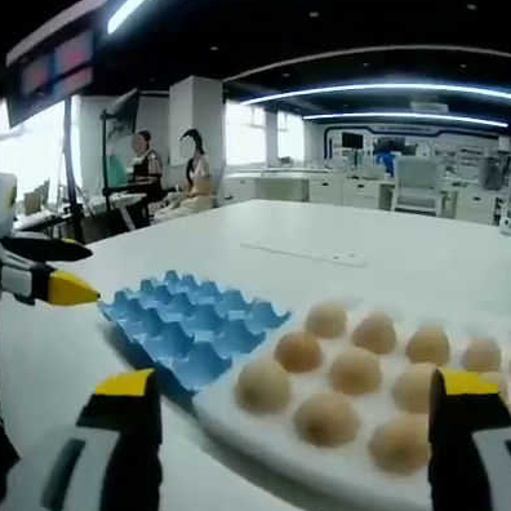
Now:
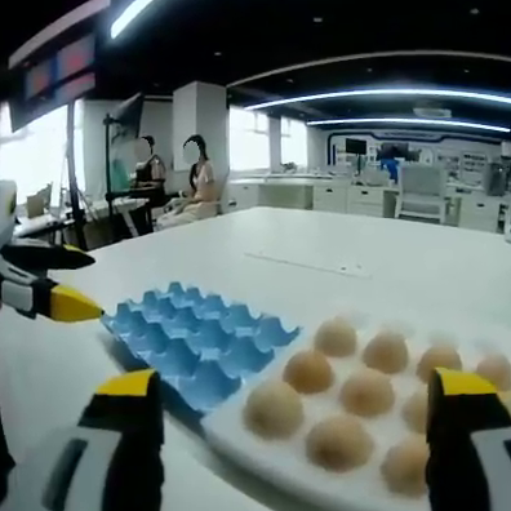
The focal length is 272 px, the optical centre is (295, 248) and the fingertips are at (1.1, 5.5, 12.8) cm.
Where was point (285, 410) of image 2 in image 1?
[275, 388]
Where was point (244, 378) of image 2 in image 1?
[235, 358]
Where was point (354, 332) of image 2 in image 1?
[344, 315]
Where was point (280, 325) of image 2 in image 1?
[272, 310]
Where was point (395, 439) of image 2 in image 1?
[383, 417]
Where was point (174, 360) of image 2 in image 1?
[169, 343]
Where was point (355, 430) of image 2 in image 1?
[343, 408]
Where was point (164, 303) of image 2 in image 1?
[160, 290]
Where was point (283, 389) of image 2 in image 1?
[273, 368]
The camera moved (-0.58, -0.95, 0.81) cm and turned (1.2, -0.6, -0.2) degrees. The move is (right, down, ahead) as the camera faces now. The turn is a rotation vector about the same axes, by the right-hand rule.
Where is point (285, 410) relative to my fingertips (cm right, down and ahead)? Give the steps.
Same point in image 1: (275, 388)
Lens distortion: too large to triangulate
Depth by eye ≈ 15.1 cm
Right of the camera ≈ -0.6 cm
Down from the camera ≈ 10.4 cm
From the fingertips = (right, down, depth) - fingertips = (-0.6, 10.4, 15.1) - (1.1, 5.5, 12.8) = (-1.7, 4.9, 2.3) cm
Between the fingers? no
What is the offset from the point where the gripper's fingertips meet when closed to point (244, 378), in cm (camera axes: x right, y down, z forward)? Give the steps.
Same point in image 1: (235, 358)
Lens distortion: too large to triangulate
Depth by eye ≈ 19.9 cm
Right of the camera ≈ -4.1 cm
Down from the camera ≈ 10.5 cm
From the fingertips = (right, down, depth) - fingertips = (-4.1, 10.5, 19.9) - (1.1, 5.5, 12.8) = (-5.2, 5.0, 7.1) cm
Between the fingers? no
